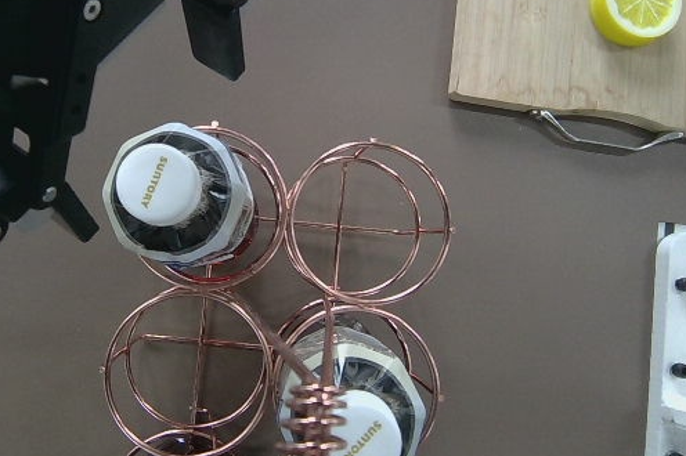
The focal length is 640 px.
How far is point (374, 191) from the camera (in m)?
0.465
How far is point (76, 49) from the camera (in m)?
0.159
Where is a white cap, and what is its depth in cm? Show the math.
Pixel: (158, 181)
Opposite edges: (122, 160), (193, 208)
Apparent span = √((193 − 122)² + (208 − 160)²) = 86 px
Real span ≈ 3.4 cm
Depth = focal length × real span / apparent span = 640 × 3.4 / 86 = 25.3 cm
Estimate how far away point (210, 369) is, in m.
0.443
